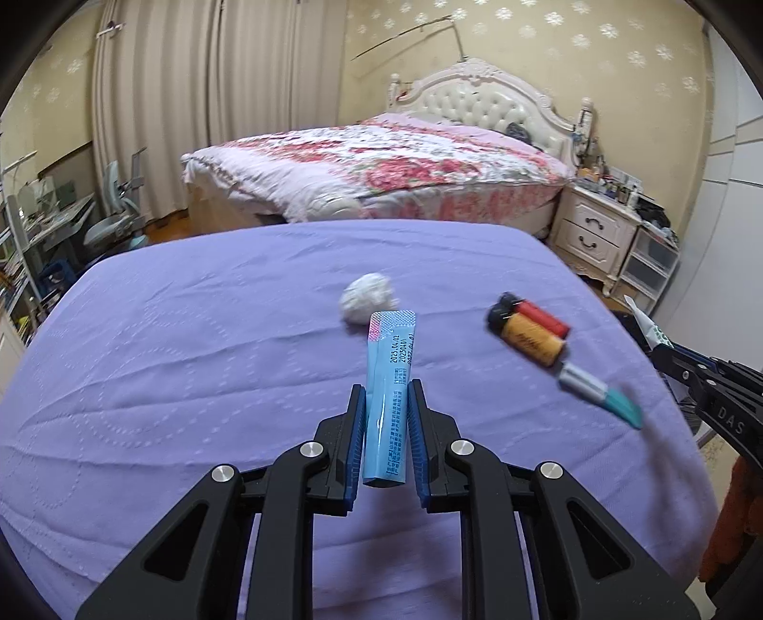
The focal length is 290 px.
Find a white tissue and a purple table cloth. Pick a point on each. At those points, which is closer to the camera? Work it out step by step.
White tissue: pixel (372, 294), depth: about 21.6 cm
Purple table cloth: pixel (189, 356), depth: about 19.5 cm
Compare the depths: 19.5 < 21.6
Closer to the camera: purple table cloth
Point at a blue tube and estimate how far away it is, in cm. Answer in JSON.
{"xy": [390, 332], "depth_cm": 14.2}
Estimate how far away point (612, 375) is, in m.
0.20
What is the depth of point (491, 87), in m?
1.62
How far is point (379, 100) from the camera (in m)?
2.46
